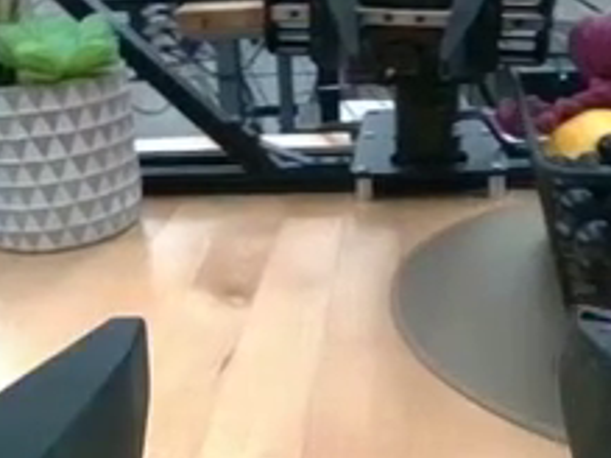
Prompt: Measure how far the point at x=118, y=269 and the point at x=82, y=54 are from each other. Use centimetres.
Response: 16.2 centimetres

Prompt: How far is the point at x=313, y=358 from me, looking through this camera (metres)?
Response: 0.512 metres

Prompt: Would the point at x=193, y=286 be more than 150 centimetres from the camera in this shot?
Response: no

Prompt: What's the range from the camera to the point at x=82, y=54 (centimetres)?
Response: 66.3 centimetres

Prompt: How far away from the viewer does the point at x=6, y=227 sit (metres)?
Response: 0.689 metres

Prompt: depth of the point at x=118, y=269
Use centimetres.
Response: 65.5 centimetres

